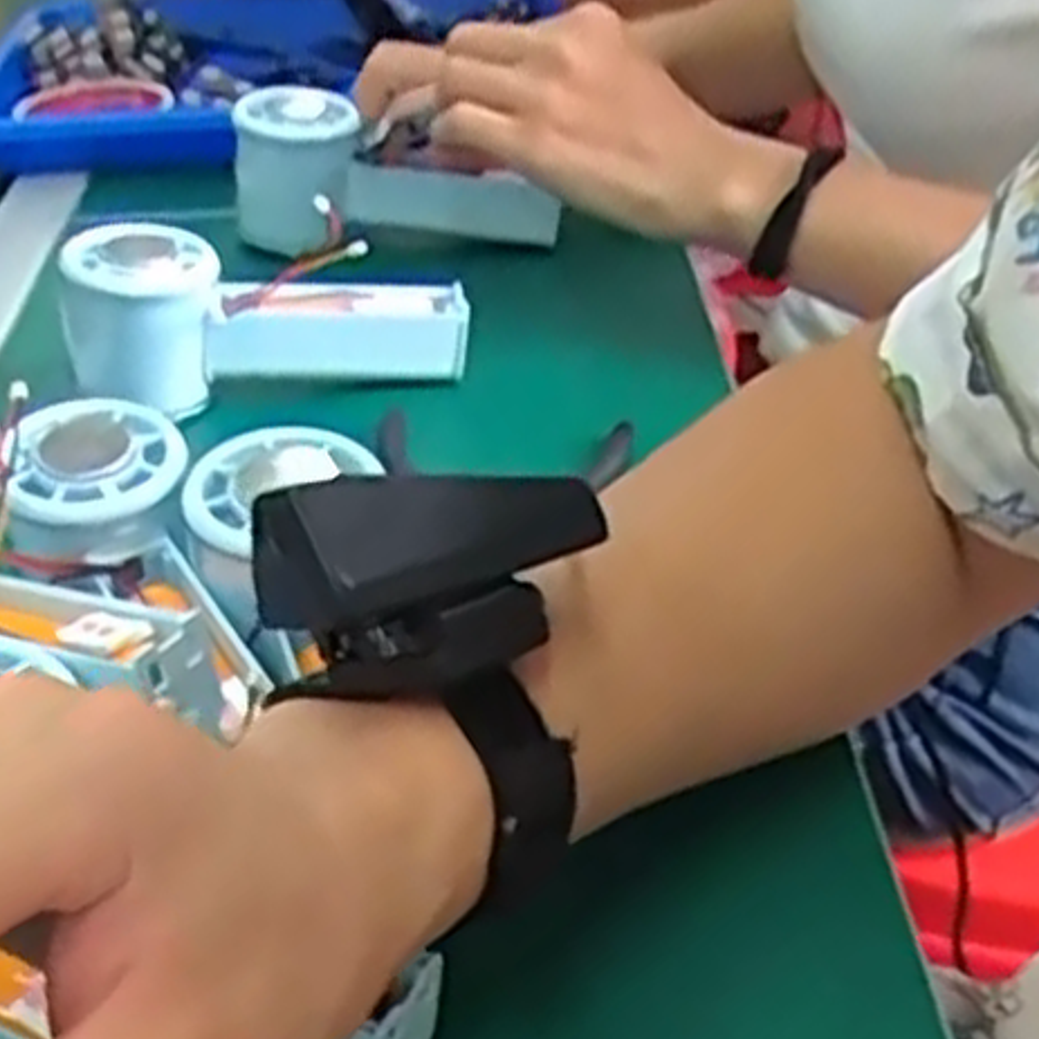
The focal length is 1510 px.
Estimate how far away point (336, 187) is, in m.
0.659
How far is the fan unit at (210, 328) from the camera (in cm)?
58.5
